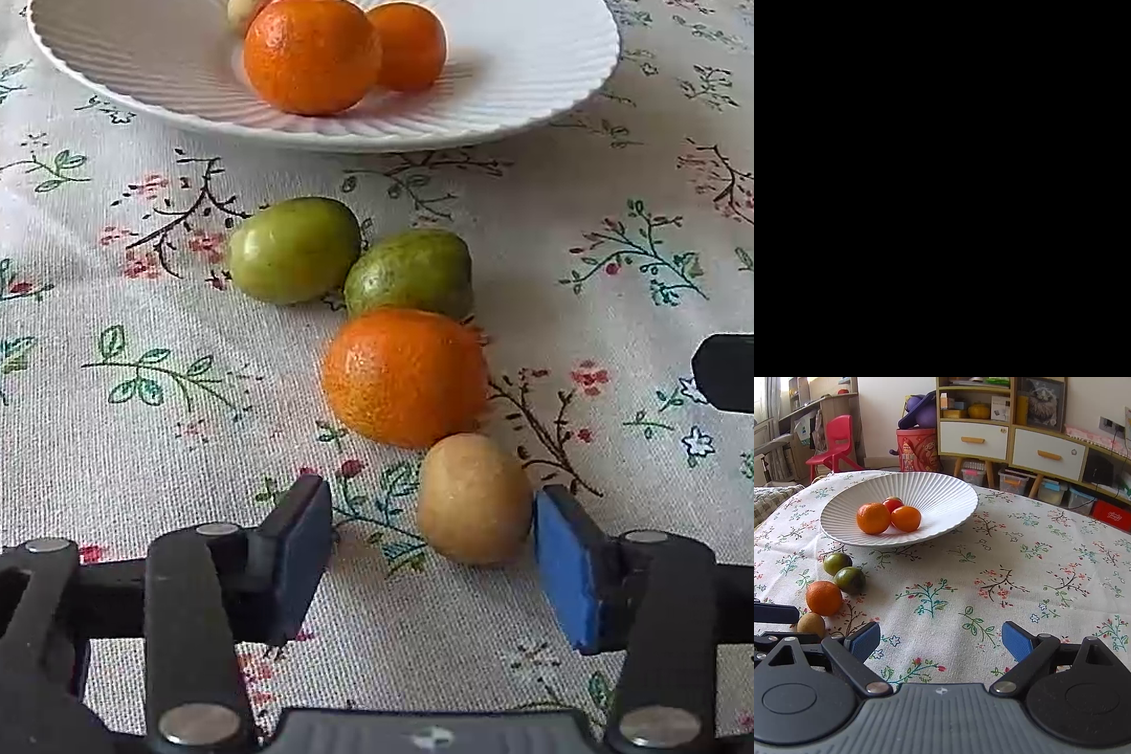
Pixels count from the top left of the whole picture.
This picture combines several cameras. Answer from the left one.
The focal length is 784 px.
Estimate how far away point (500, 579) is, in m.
0.16
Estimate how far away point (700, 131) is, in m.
0.31
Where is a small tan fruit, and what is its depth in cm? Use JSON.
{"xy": [474, 498], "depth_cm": 14.9}
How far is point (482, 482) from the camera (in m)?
0.15
